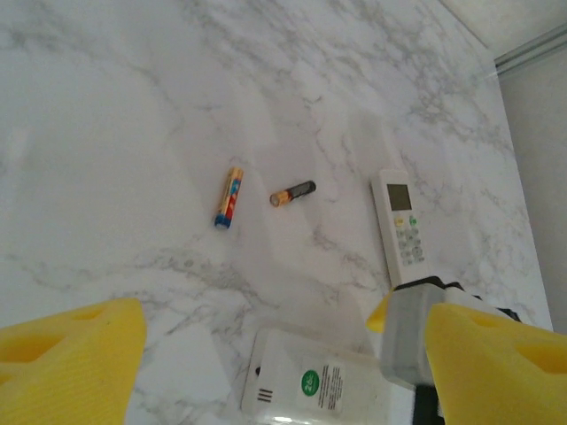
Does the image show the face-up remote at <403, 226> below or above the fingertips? above
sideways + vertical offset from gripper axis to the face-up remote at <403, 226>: 11 centimeters to the right, 10 centimeters down
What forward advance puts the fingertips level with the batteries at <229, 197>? 13 centimeters
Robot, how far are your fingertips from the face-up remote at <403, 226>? 27 centimeters
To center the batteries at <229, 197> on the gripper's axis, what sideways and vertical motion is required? 4 centimeters to the left, 3 centimeters down
